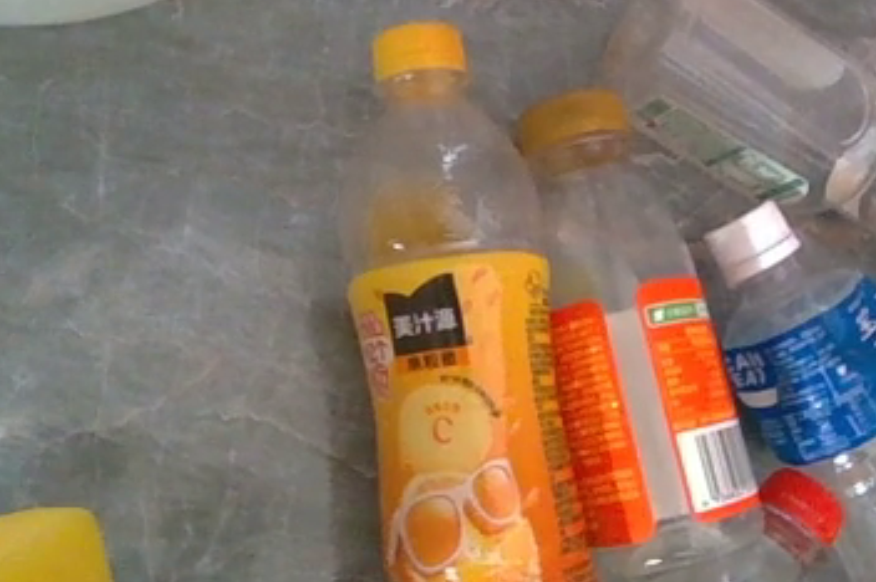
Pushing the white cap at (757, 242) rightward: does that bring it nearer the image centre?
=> no
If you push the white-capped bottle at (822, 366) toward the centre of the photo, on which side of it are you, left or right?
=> right
